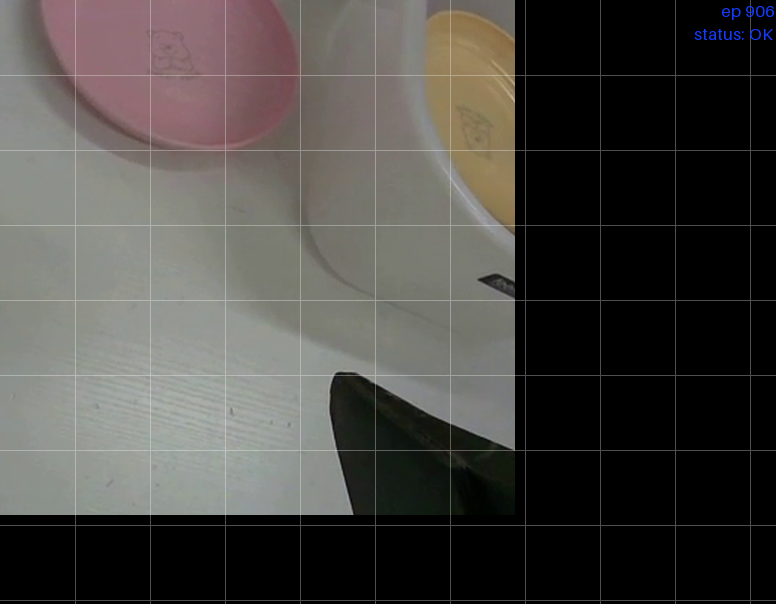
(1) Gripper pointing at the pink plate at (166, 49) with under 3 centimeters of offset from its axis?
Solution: nope
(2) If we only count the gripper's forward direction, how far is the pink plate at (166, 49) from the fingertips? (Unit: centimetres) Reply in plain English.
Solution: It's 34.8 centimeters.
